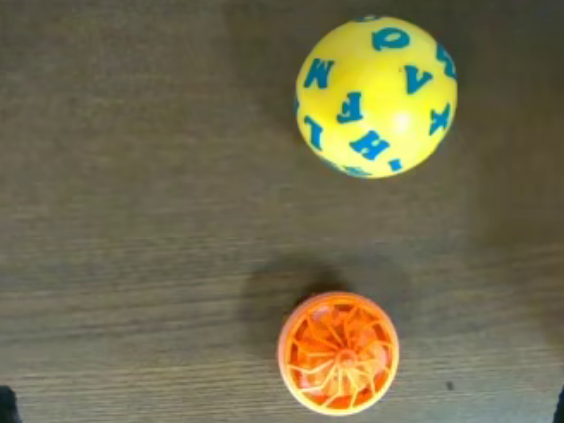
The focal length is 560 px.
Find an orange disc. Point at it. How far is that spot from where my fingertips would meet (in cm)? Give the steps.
Where the fingertips would meet: pixel (288, 416), depth ≈ 9.5 cm
Orange disc: pixel (339, 343), depth ≈ 23.3 cm
Ahead = object depth - fingertip depth = 23.3 - 9.5 = 13.8 cm
Right of the fingertips ≈ 2.0 cm
Down from the fingertips ≈ 1.8 cm
Total distance = √(ahead² + right² + down²) = √(13.8² + 2.0² + 1.8²) = 14.1 cm
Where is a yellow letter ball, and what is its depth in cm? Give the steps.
Location: (379, 73)
Opposite edges: (296, 96), (456, 96)
Size in pixels = 456 - 296 = 160 px
True size ≈ 6.2 cm
Depth = focal length · true size / size in pixels = 560 · 6.2 / 160 = 21.7 cm
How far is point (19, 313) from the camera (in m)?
0.245
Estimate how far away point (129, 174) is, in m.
0.255
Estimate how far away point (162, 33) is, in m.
0.261
